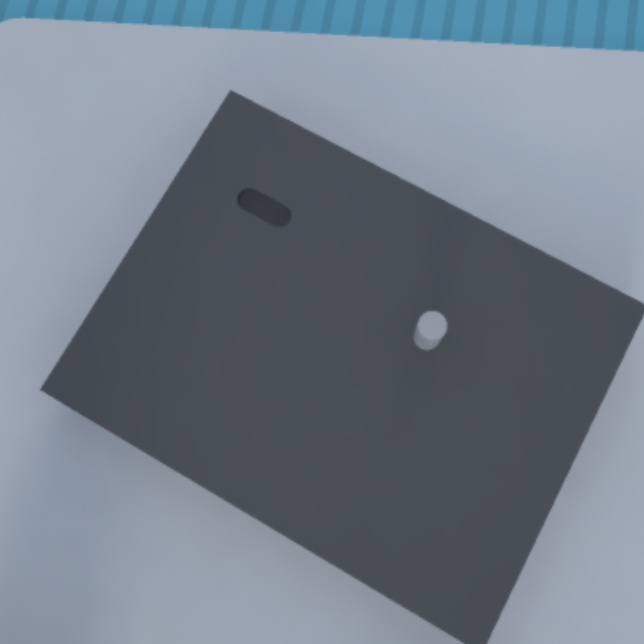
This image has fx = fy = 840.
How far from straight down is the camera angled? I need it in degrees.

9

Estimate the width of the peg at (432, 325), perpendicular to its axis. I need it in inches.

0.3

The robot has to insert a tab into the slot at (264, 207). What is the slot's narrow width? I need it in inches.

0.3

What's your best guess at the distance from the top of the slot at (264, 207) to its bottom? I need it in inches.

0.2

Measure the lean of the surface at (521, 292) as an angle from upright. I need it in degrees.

90

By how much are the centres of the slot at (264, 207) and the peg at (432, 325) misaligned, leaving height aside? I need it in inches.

2.6

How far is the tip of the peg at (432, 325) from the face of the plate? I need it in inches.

0.9

